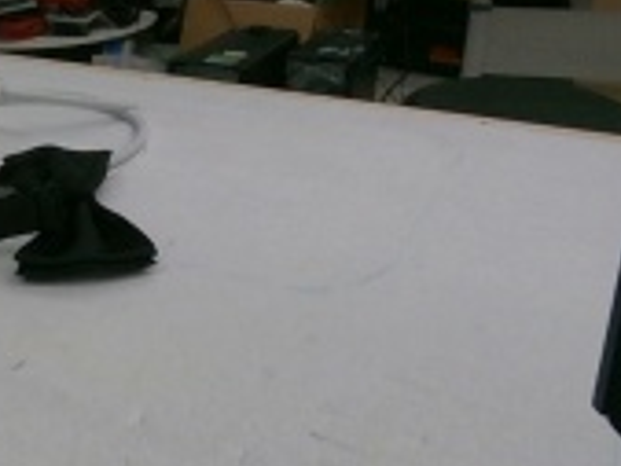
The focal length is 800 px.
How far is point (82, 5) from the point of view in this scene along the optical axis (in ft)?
9.527

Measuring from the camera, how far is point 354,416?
211 millimetres

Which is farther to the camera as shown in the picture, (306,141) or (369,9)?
(369,9)

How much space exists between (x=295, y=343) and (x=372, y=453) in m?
0.049

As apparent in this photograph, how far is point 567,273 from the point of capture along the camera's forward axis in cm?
29.1

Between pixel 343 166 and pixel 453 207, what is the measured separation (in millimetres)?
57

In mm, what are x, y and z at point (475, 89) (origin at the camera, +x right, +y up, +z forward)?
(241, 219, 1295)

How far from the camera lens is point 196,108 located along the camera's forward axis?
0.439m

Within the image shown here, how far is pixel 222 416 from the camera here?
0.206 m

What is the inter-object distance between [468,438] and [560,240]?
12.7 centimetres

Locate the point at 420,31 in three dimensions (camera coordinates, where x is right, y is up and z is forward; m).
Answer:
(0.367, 0.708, 2.935)

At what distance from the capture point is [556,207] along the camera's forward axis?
13.33 inches

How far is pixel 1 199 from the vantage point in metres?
0.266

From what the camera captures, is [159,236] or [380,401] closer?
[380,401]

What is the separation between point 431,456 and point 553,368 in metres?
0.055

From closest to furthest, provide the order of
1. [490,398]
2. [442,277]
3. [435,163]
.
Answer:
[490,398] < [442,277] < [435,163]

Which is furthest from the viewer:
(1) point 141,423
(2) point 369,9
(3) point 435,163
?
(2) point 369,9

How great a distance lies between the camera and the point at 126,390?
211 millimetres

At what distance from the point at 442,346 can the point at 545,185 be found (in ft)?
0.457

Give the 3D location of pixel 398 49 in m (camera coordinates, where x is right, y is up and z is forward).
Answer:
(0.296, 0.655, 2.973)

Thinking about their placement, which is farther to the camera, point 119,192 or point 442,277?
point 119,192

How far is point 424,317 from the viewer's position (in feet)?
0.846

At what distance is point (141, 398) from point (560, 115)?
42.07 inches
